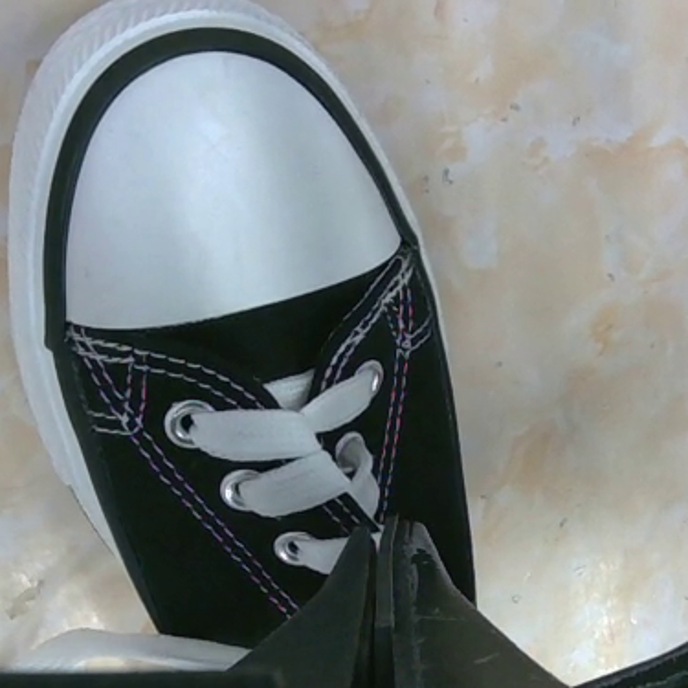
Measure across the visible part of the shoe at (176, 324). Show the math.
True span ≈ 8.5 cm
Endpoints: (18, 361), (426, 268)
Apparent span = √((426 - 18)² + (361 - 268)²) = 418 px
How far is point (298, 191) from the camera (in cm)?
14.6
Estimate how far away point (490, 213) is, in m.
0.215
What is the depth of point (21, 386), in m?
0.164
